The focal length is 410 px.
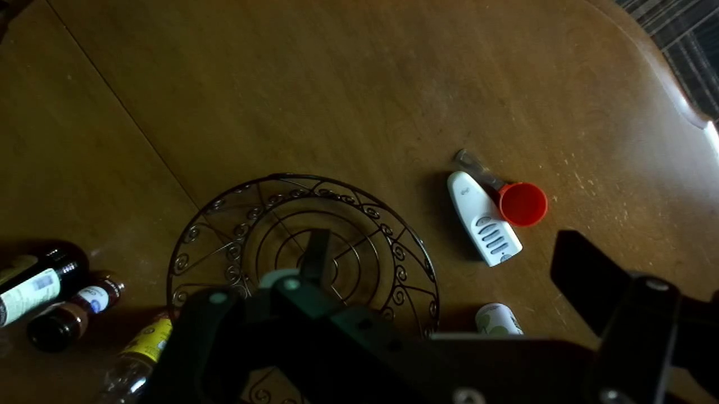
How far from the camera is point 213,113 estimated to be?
511 mm

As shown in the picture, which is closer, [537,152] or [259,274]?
[537,152]

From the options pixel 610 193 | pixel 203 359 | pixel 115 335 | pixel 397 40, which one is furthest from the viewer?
pixel 115 335

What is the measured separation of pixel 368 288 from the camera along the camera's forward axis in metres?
0.558

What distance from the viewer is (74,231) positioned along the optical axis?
562 mm

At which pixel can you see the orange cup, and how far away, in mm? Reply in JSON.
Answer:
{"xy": [524, 204], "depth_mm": 485}

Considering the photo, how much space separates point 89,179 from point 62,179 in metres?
0.036

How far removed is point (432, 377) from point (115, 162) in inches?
22.57

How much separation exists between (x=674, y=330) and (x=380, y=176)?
0.438 meters

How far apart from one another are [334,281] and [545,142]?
32.1cm

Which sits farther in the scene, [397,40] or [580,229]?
[580,229]

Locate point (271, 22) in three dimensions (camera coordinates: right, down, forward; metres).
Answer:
(-0.106, -0.211, 0.479)

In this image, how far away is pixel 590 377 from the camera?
74 mm

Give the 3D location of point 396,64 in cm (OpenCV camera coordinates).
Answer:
(4.0, -16.4, 48.4)

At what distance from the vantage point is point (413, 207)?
1.745ft

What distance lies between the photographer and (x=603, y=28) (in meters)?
0.461

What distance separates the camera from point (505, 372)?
8.6cm

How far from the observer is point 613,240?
531mm
